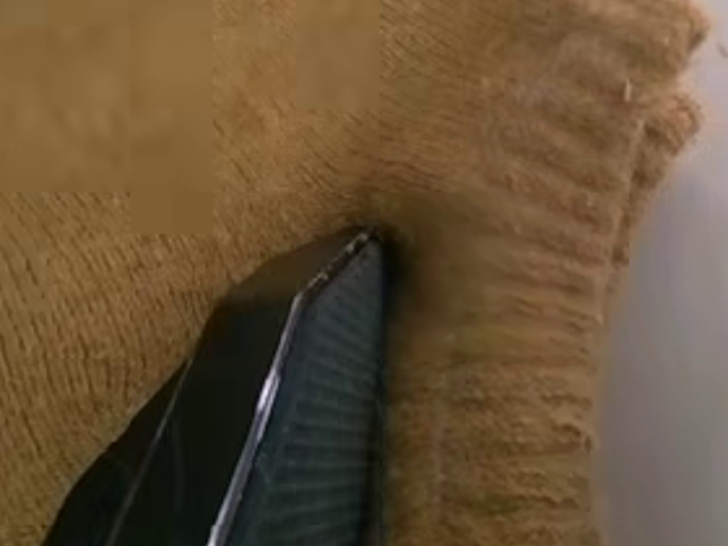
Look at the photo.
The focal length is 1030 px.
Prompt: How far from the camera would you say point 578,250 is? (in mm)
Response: 95 millimetres

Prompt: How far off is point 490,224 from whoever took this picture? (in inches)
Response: 3.8 inches

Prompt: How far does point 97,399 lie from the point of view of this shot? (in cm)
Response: 9.9 centimetres

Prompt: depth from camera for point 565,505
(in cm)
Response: 8.7 centimetres

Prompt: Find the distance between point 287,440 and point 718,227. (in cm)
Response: 6.3 centimetres

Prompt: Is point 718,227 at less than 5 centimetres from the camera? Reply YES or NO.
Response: NO

